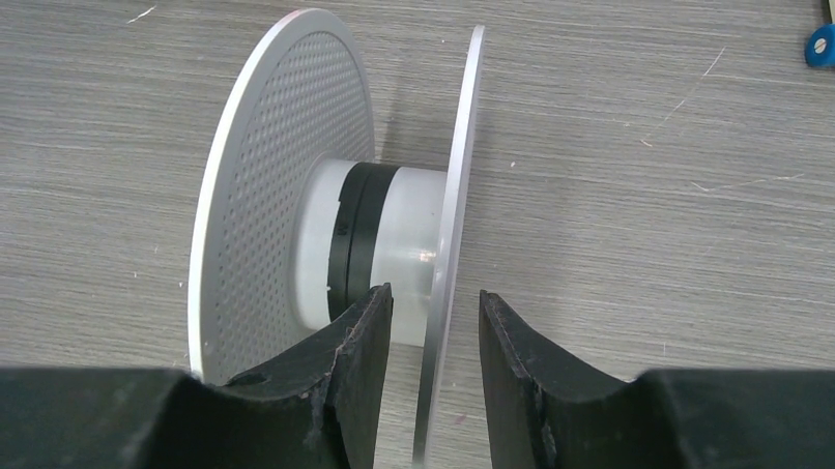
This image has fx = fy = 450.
> If the spool located at (321, 223) and the small blue-wheeled block located at (834, 38) were lined up directly in front of the lens without changing how far each is from it, which would be at least partly hidden, the spool located at (321, 223) or the small blue-wheeled block located at (834, 38)? Return JSON.
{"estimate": "the small blue-wheeled block"}
> After img = np.flipud(img), which side of the spool located at (321, 223) is the small blue-wheeled block located at (834, 38) on, right or left? Return JSON.
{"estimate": "right"}
> Does nudging the small blue-wheeled block located at (834, 38) toward the left edge of the picture mean closing in on the spool located at (321, 223) sideways? Return JSON.
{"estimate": "yes"}
> Does `assert z(the small blue-wheeled block located at (834, 38)) >= z(the spool located at (321, 223))` pass, with z the distance along the camera's optical axis? Return JSON.
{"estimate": "yes"}
> If the photo is rotated 90 degrees clockwise, which ends up farther left: the small blue-wheeled block located at (834, 38) or the spool located at (321, 223)? Return JSON.
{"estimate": "the spool"}
